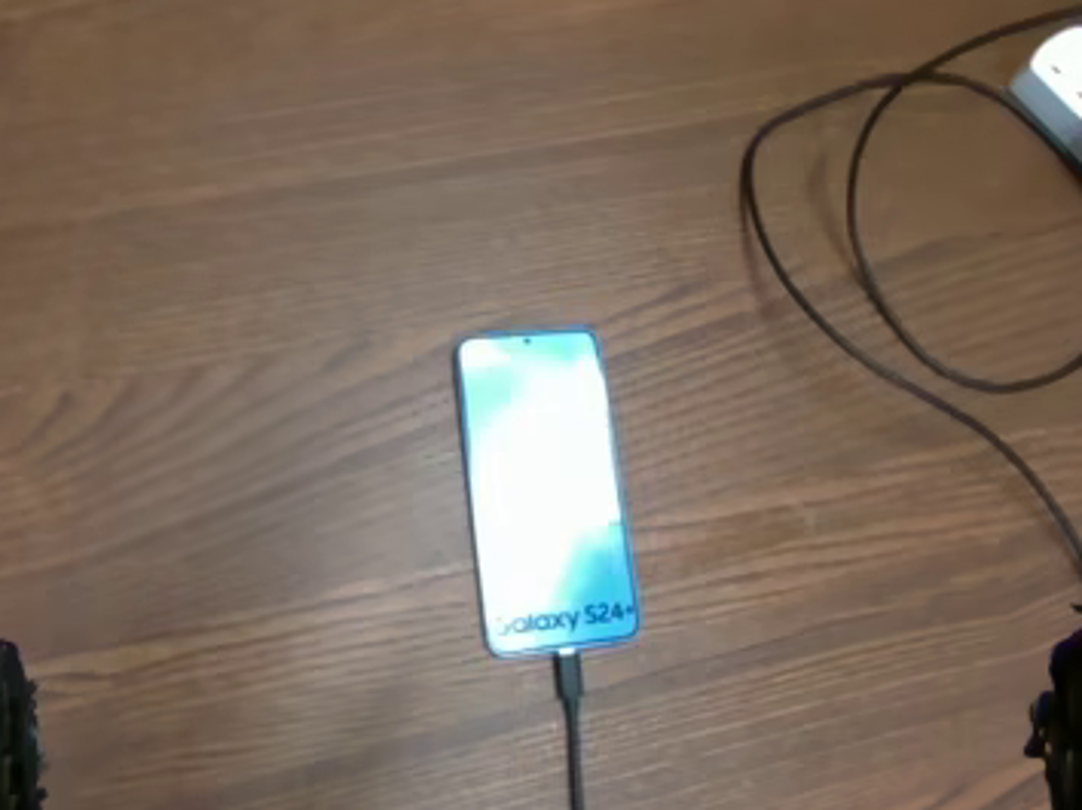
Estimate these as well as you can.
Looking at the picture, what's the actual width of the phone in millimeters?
76
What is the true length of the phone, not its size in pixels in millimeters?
157
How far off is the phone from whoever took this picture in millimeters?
502
